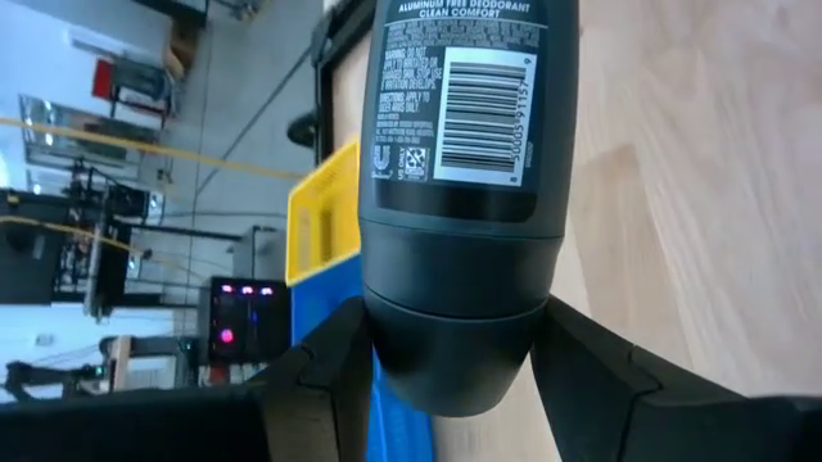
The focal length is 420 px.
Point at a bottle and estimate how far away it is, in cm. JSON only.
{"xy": [469, 114], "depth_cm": 7.3}
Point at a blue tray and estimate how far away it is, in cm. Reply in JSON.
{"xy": [401, 436], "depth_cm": 30.5}
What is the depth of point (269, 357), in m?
2.368
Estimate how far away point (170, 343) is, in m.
2.406
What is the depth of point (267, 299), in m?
2.461
